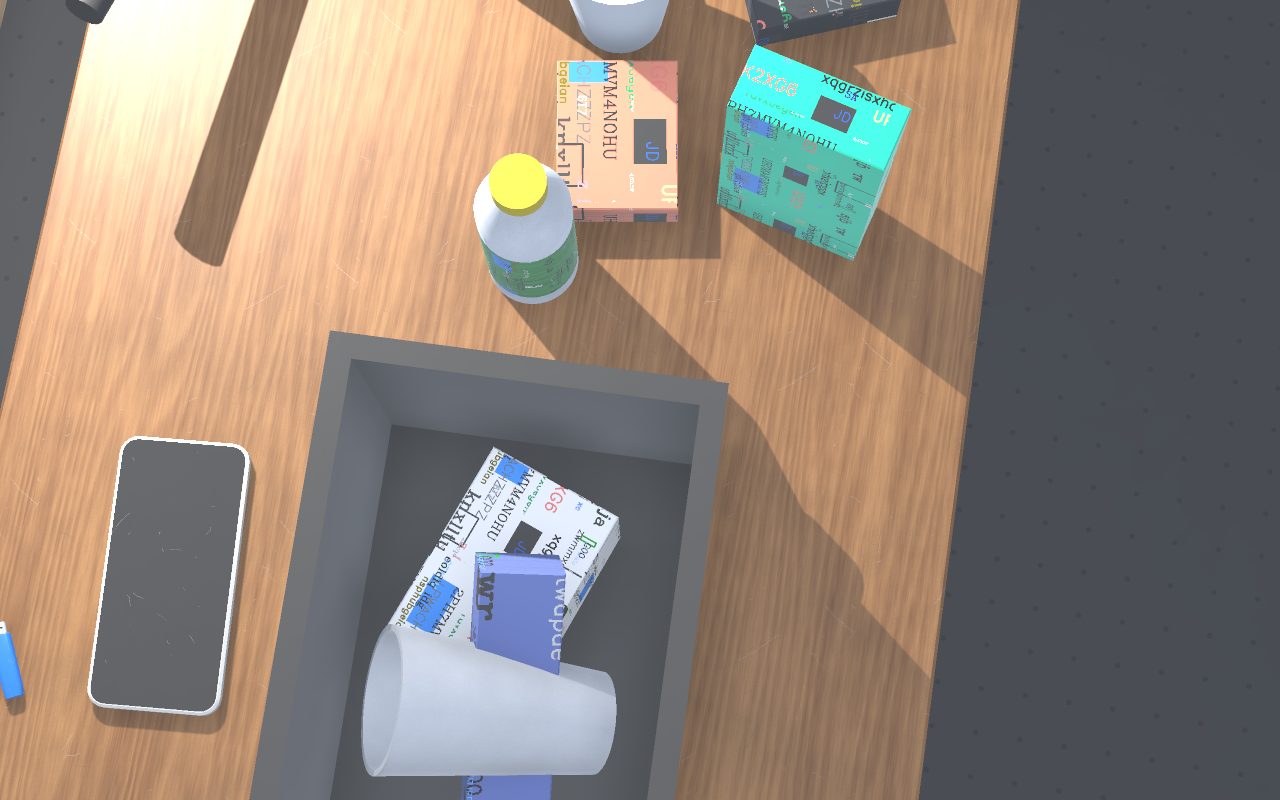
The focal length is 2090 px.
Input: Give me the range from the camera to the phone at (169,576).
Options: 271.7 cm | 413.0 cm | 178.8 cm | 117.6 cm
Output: 117.6 cm
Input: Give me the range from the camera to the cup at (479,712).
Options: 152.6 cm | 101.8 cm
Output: 101.8 cm
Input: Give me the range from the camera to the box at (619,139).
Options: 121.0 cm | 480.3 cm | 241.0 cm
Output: 121.0 cm
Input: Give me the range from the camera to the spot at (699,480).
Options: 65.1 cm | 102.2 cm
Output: 102.2 cm
